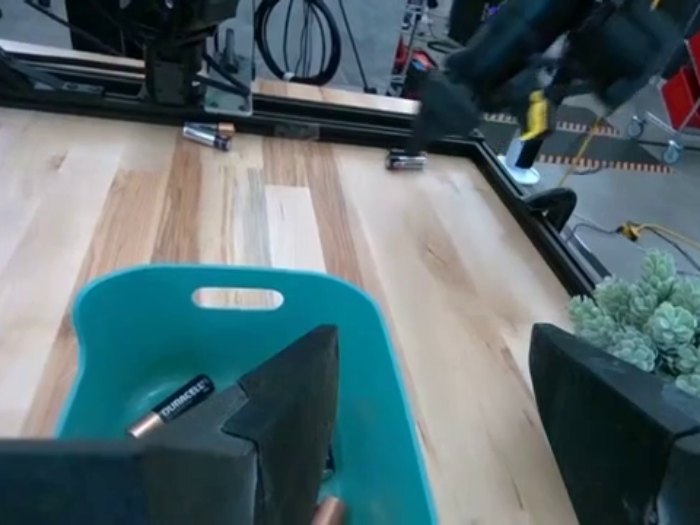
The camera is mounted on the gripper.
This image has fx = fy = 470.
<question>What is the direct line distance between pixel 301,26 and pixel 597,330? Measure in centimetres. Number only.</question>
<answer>129.8</answer>
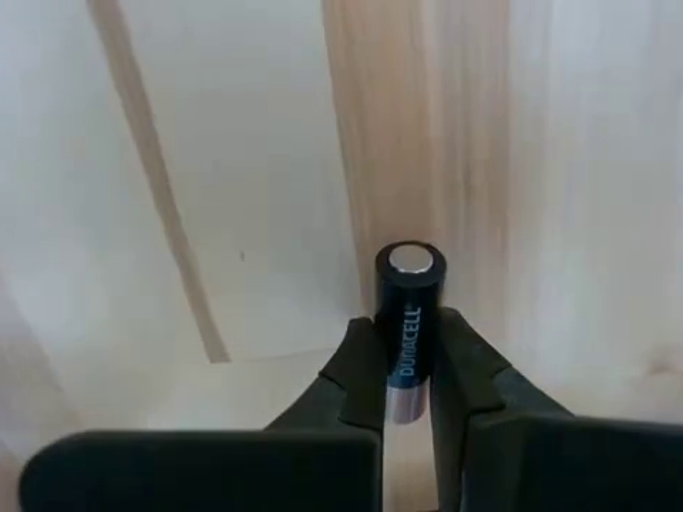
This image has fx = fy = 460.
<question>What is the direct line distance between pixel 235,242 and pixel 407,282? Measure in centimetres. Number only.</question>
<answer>4.5</answer>
